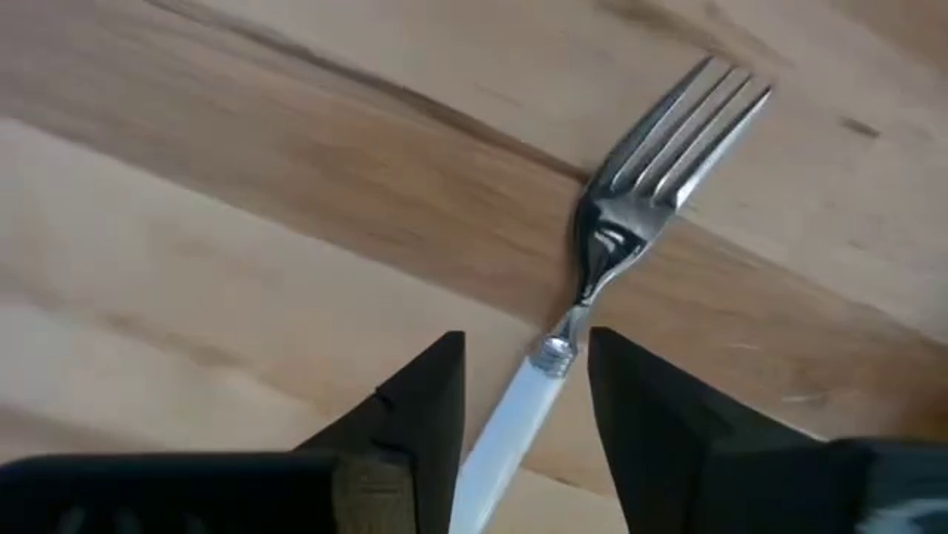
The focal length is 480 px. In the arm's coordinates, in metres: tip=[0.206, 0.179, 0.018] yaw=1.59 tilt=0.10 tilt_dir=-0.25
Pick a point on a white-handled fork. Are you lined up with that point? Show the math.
White-handled fork: at (622, 260)
Spot straight below the gripper: (523, 295)
Gap right in the picture ≈ 0.026 m
Gap up in the picture ≈ 0.010 m
Picture right, in the arm's axes = (cos(yaw), sin(yaw)) = (cos(1.59), sin(1.59)) = (-0.019, 1.000)
Picture up, in the arm's axes = (-sin(yaw), cos(yaw)) = (-1.000, -0.019)
Move = gap right × picture right + gap up × picture up = 0.026 × (-0.019, 1.000) + 0.010 × (-1.000, -0.019) = (-0.010, 0.026) m
Target = tip + move = (0.206, 0.179) + (-0.010, 0.026) = (0.196, 0.205) m
Length of the move = √((-0.010)² + 0.026²) = 0.028 m
Lined up (within 0.02 m)? 0.028 ≥ 0.02, so no
